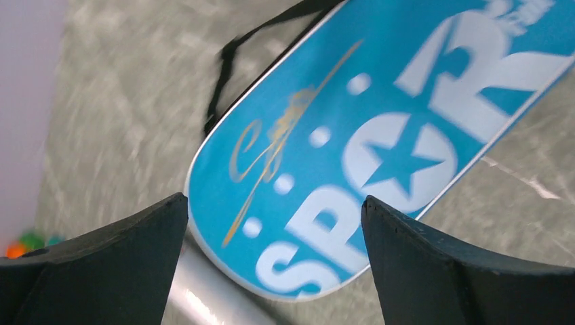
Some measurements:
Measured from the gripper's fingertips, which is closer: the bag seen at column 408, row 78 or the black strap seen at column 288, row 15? bag
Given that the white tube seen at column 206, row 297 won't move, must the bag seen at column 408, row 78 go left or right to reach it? left
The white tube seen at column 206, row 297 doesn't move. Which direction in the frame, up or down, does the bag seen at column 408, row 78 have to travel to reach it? down
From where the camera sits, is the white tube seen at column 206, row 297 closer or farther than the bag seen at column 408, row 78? farther
